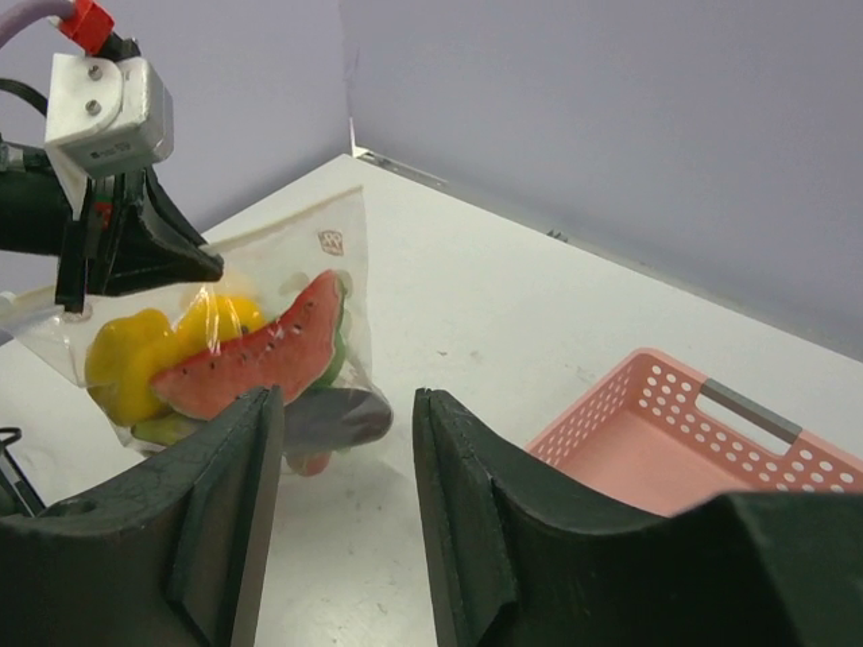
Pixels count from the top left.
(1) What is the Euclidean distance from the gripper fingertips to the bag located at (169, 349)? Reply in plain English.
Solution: The separation between the fingertips and the bag located at (169, 349) measures 10.9 inches.
